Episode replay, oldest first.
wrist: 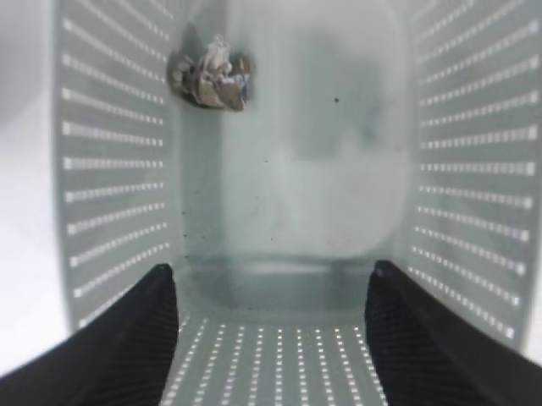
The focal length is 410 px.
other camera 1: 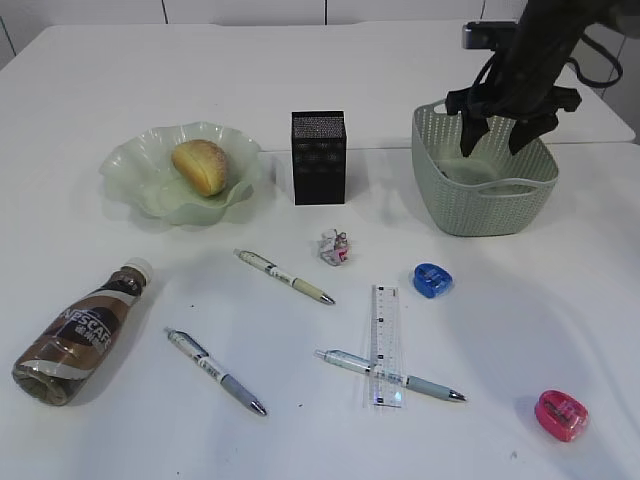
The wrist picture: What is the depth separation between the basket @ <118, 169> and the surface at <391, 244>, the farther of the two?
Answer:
4 centimeters
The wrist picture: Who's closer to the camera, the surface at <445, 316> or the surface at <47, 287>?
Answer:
The surface at <445, 316>
